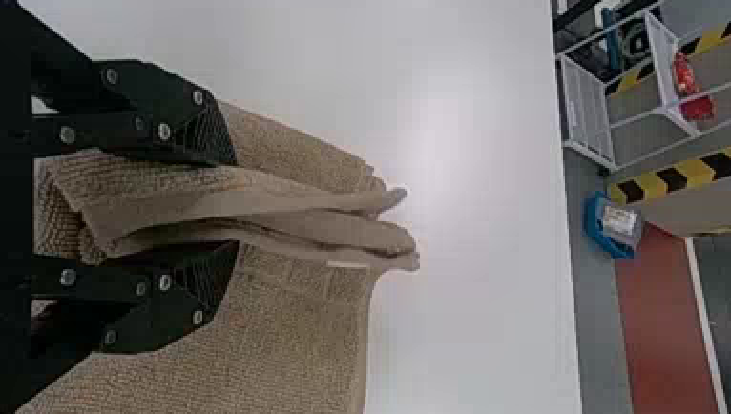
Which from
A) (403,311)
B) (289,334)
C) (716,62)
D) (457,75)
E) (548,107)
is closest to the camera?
(289,334)

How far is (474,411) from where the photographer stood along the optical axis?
1.088 ft

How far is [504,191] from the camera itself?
426mm

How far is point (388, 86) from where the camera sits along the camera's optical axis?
1.274 feet

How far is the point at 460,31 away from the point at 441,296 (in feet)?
1.006

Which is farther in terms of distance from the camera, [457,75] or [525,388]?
[457,75]

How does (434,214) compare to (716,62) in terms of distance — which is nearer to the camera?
(434,214)

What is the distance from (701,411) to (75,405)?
284.5cm

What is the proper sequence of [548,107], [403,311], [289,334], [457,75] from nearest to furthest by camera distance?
1. [289,334]
2. [403,311]
3. [457,75]
4. [548,107]

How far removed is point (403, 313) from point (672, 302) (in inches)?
102.52

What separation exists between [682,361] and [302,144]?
2673 mm

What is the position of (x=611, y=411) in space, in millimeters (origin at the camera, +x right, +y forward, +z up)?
(1046, 1713, -868)

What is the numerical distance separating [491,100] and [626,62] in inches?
97.46

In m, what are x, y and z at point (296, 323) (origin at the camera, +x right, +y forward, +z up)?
(-0.044, 0.268, -0.075)

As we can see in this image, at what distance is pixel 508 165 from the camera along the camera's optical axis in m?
0.442

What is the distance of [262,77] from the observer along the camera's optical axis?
1.059 ft

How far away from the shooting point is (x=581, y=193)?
2030mm

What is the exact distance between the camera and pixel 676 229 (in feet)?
7.728

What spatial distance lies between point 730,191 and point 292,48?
2.360 m

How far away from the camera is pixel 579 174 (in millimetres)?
2071

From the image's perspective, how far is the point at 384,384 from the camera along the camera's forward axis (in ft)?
0.986

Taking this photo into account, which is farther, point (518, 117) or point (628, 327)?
point (628, 327)

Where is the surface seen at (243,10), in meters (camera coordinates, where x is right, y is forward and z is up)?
(-0.097, 0.330, 0.156)
